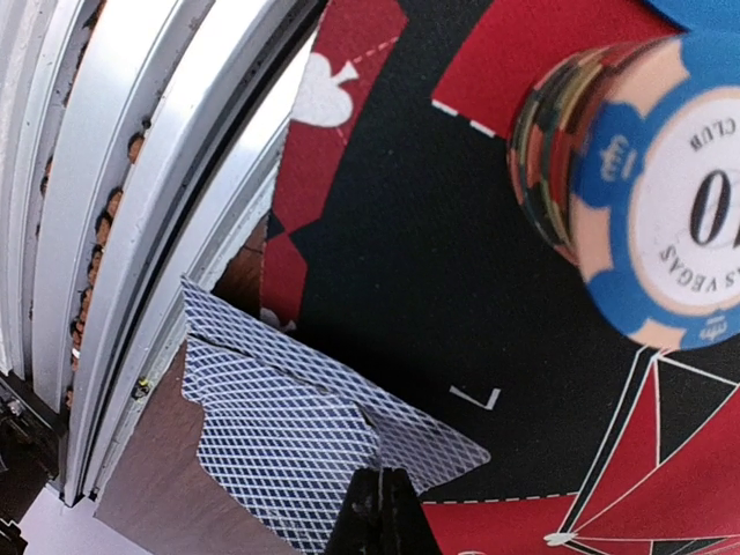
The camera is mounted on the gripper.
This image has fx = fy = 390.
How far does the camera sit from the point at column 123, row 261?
9.9 cm

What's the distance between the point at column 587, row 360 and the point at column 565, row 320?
1.5 cm

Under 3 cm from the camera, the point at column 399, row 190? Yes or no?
No

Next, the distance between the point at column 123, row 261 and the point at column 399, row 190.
8.3 cm

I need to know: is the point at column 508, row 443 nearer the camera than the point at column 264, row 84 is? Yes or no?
No

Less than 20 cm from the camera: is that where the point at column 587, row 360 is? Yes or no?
Yes

